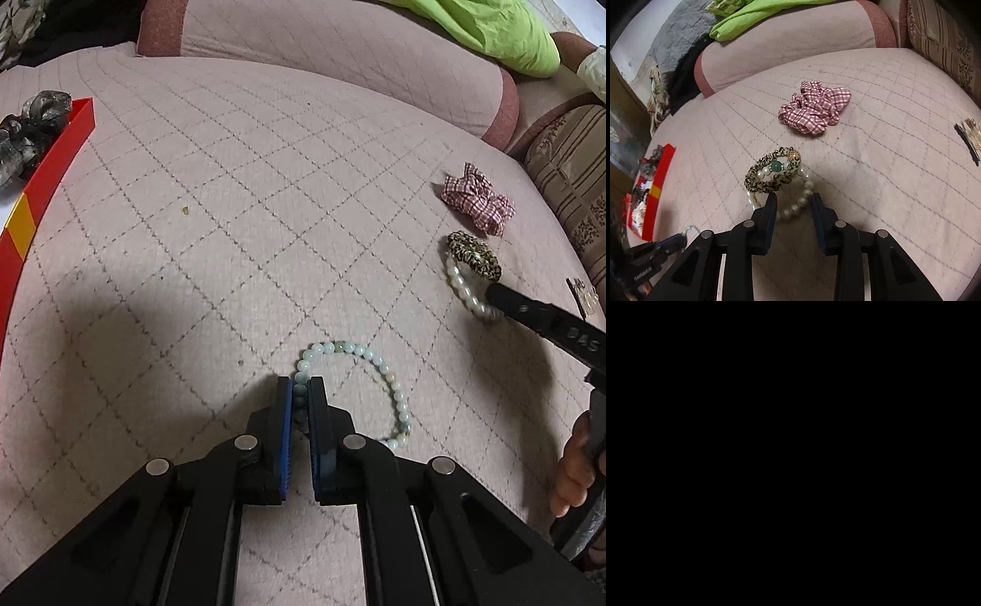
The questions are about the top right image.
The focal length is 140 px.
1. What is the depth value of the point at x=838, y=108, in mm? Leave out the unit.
149
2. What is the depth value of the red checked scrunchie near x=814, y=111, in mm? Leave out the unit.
149
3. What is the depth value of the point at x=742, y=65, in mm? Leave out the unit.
388
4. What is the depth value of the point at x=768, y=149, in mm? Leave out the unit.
176
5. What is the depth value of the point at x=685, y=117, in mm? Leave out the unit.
432
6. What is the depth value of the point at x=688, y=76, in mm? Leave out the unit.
435
